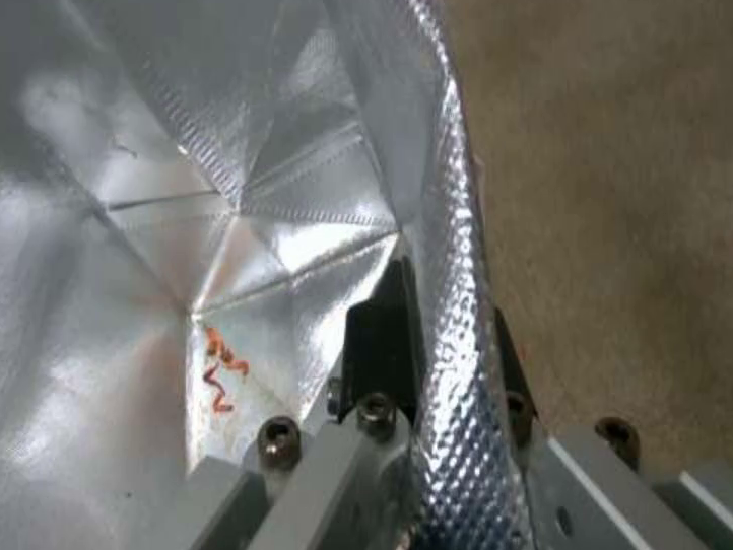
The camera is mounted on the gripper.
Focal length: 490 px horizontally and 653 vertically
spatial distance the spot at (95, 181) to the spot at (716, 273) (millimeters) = 635
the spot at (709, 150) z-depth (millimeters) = 666
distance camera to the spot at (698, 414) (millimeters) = 492
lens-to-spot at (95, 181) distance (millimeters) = 258
